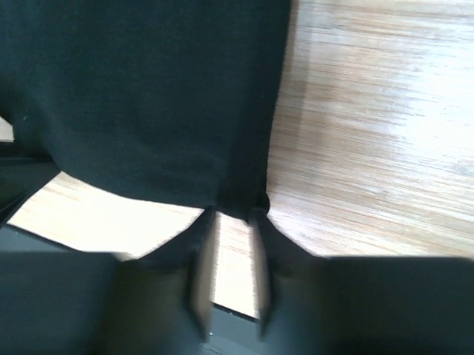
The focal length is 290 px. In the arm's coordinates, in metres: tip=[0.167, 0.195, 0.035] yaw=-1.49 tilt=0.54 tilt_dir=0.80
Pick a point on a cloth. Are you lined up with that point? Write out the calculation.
Cloth: pixel (149, 97)
Spot straight below the gripper: (246, 193)
Error right in the image ≈ -0.056 m
Error up in the image ≈ 0.051 m
Image right, in the arm's axes = (cos(yaw), sin(yaw)) = (cos(-1.49), sin(-1.49)) = (0.081, -0.997)
Image up, in the arm's axes = (-sin(yaw), cos(yaw)) = (0.997, 0.081)
Move = error right * image right + error up * image up = -0.056 * (0.081, -0.997) + 0.051 * (0.997, 0.081) = (0.046, 0.060) m
Target = tip + move = (0.167, 0.195) + (0.046, 0.060) = (0.213, 0.255) m
Distance to move = sqrt(0.046^2 + 0.060^2) = 0.076 m
Lined up (within 0.02 m)? 0.076 >= 0.02, so no
